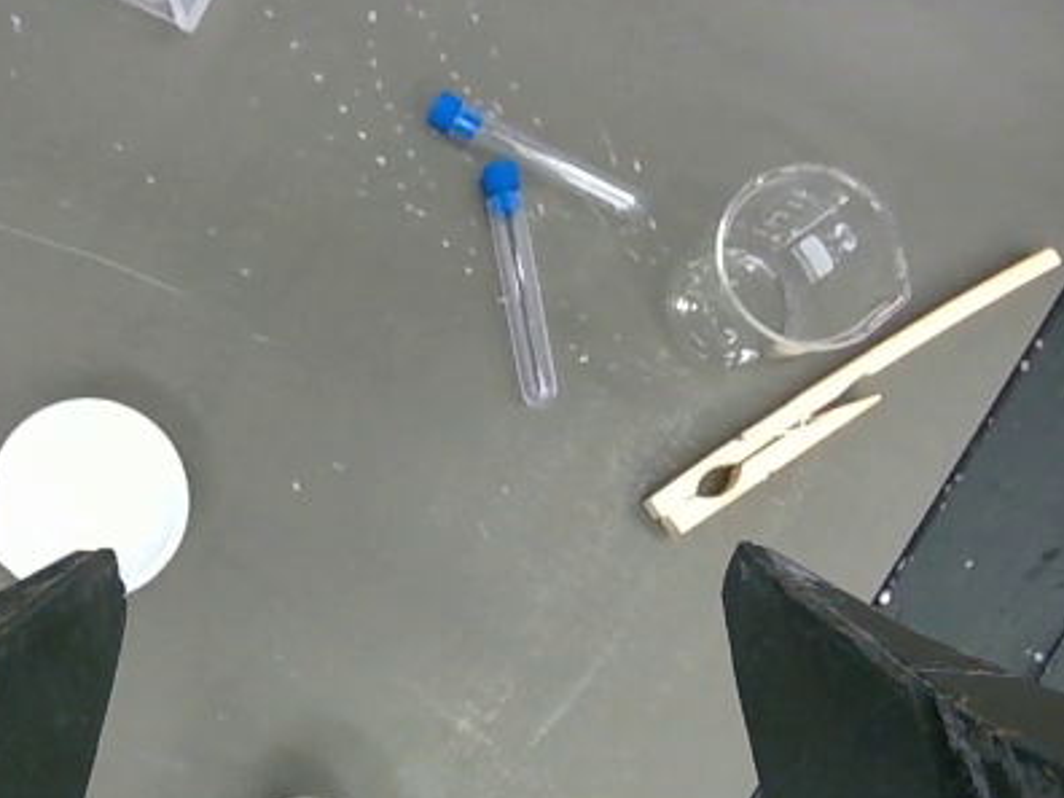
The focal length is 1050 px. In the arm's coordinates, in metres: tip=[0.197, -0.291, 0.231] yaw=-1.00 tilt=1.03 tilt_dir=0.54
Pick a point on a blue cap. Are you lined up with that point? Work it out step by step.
Blue cap: at (455, 116)
Spot straight below the gripper: (394, 595)
Error right in the image: about 0.022 m
Error up in the image: about 0.169 m
Image right, in the arm's axes = (cos(yaw), sin(yaw)) = (cos(-1.00), sin(-1.00)) = (0.540, -0.841)
Image up, in the arm's axes = (-sin(yaw), cos(yaw)) = (0.841, 0.540)
Move = error right * image right + error up * image up = 0.022 * (0.540, -0.841) + 0.169 * (0.841, 0.540) = (0.154, 0.073) m
Target = tip + move = (0.197, -0.291) + (0.154, 0.073) = (0.351, -0.218) m
Length of the move = sqrt(0.154^2 + 0.073^2) = 0.170 m
Lined up (within 0.02 m)? 0.170 >= 0.02, so no
